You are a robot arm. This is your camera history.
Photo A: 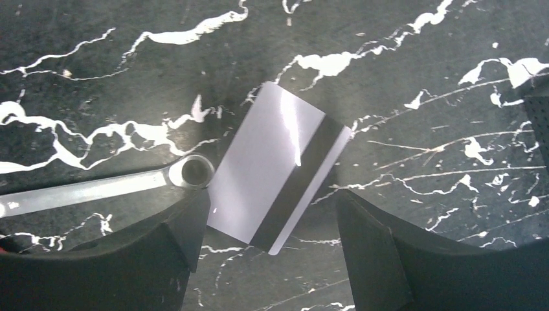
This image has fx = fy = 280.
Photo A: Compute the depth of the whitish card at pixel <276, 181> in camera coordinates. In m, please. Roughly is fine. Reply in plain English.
It's about 0.16 m away.
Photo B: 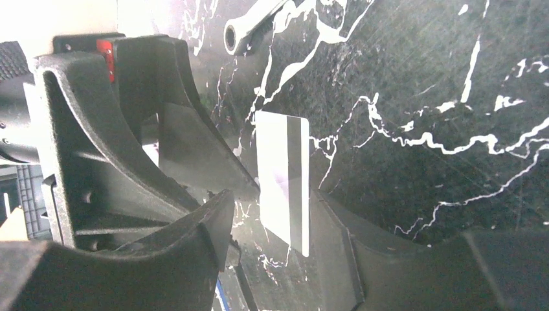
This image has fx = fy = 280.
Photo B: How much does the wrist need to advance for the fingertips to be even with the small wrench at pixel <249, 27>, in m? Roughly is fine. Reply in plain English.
The small wrench at pixel <249, 27> is 0.08 m ahead.
